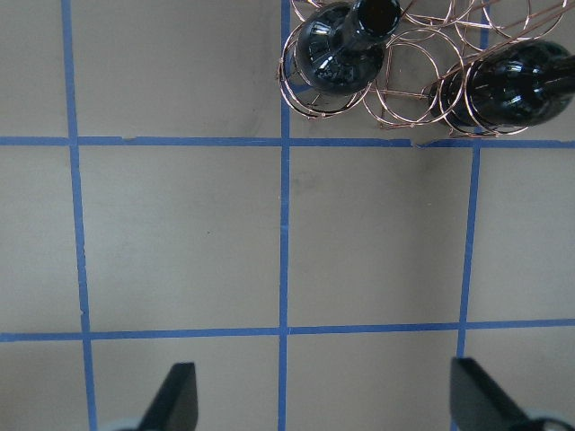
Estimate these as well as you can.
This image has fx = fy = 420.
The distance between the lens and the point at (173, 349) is 0.523 m.
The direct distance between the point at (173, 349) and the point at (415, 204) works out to 0.354 m.
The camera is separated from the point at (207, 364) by 0.529 m.
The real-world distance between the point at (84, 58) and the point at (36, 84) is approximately 0.061 m.
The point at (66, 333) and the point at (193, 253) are 0.186 m apart.
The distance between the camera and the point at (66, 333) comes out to 0.509 m.
